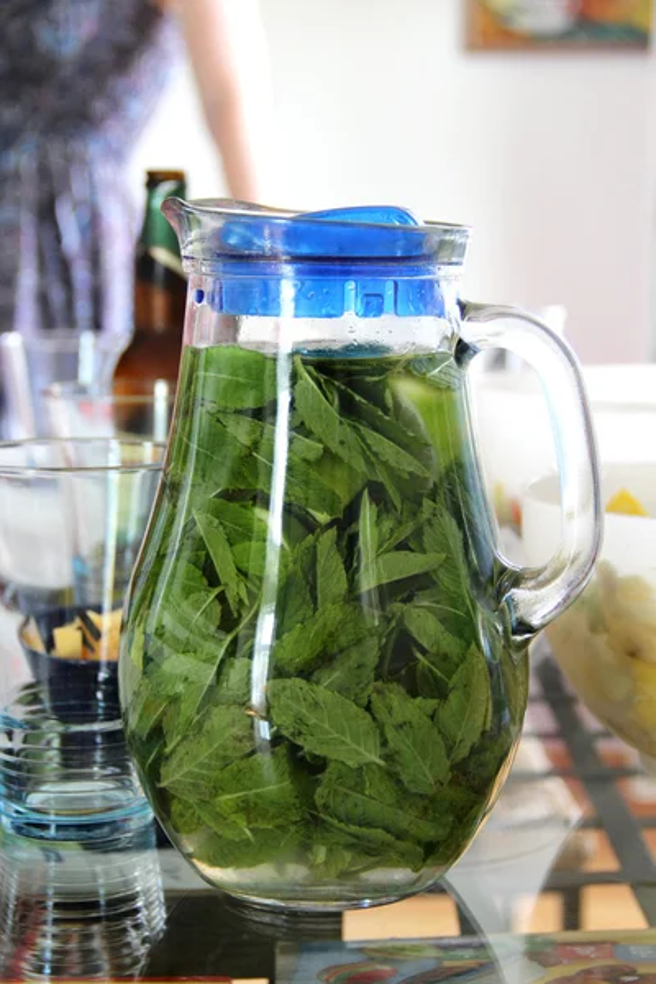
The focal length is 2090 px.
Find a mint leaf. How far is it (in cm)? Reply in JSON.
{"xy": [376, 804], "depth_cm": 71.3}
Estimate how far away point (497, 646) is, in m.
0.74
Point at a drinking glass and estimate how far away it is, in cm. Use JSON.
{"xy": [109, 410], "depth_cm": 102.5}
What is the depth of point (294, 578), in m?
0.71
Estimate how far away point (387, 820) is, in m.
0.72
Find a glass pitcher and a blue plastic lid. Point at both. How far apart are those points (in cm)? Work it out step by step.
Glass pitcher: pixel (337, 560), depth ≈ 70.9 cm
Blue plastic lid: pixel (320, 261), depth ≈ 70.9 cm
Offset across the image ≈ 10.1 cm
Depth offset = 70.9 − 70.9 = 0.0 cm
Total distance = √(offset across the image² + depth offset²) = √(10.1² + 0.0²) = 10.1 cm
